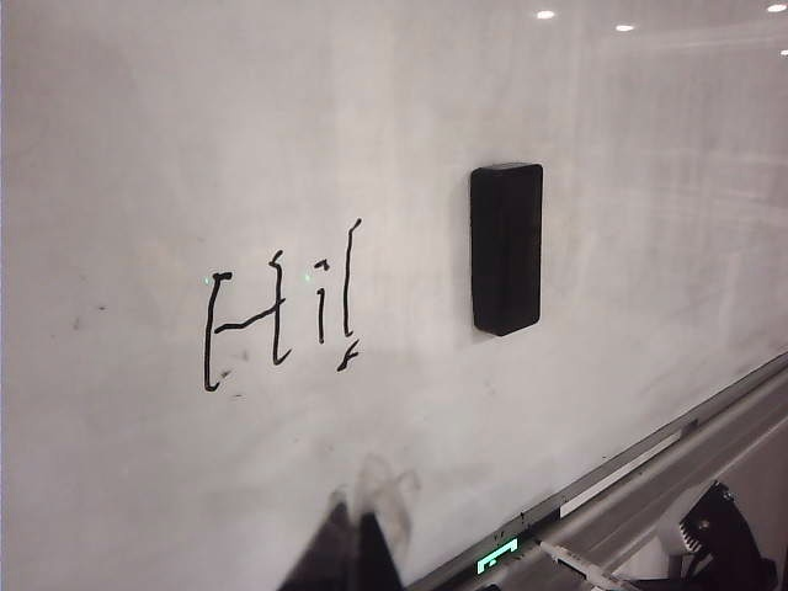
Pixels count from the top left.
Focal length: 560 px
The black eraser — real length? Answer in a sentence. Measured along its longest side, the black eraser is about 127mm.
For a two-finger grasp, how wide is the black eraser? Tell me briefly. The width of the black eraser is 54mm.
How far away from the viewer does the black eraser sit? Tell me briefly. The black eraser sits 404mm from the camera.
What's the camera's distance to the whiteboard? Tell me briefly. The depth of the whiteboard is 268mm.
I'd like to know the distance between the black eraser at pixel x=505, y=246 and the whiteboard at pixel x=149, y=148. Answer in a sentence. The distance of the black eraser from the whiteboard is about 240mm.
